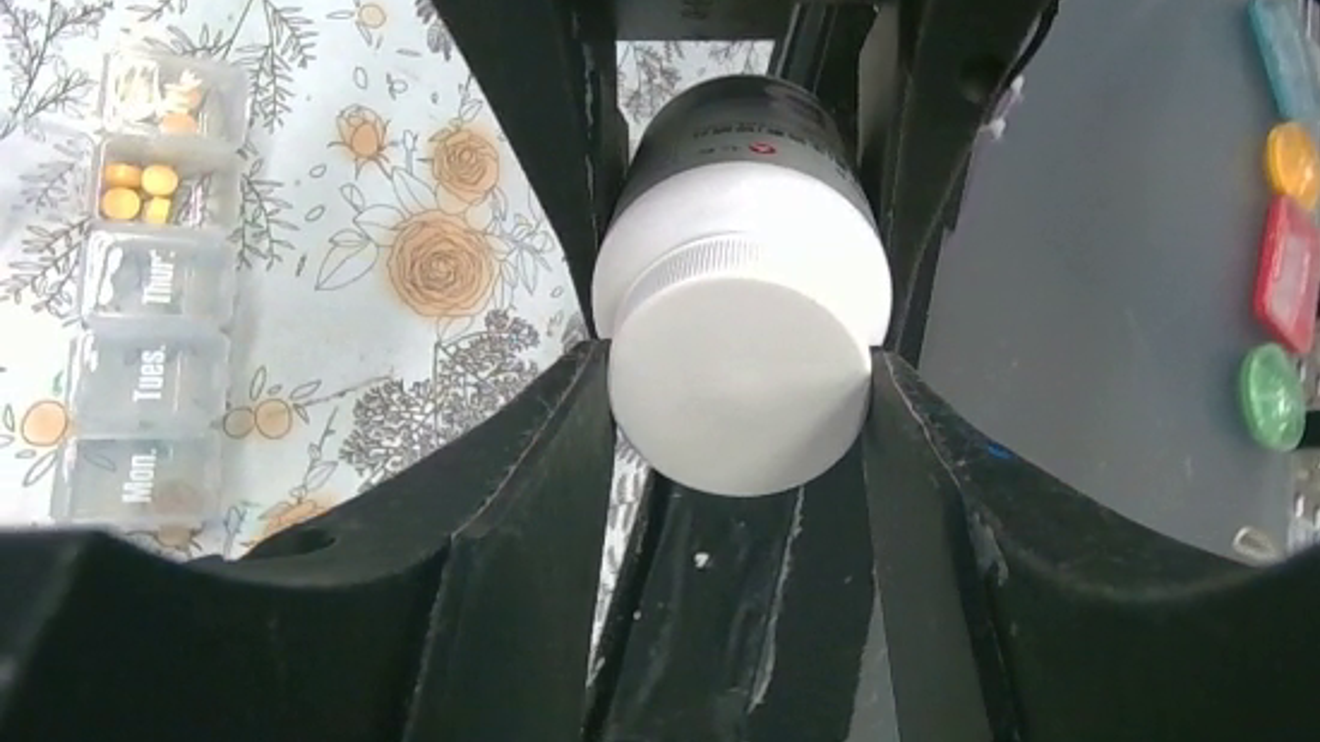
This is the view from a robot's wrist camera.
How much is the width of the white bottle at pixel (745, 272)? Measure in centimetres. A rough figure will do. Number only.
5
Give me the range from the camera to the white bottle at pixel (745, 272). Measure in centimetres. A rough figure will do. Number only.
13
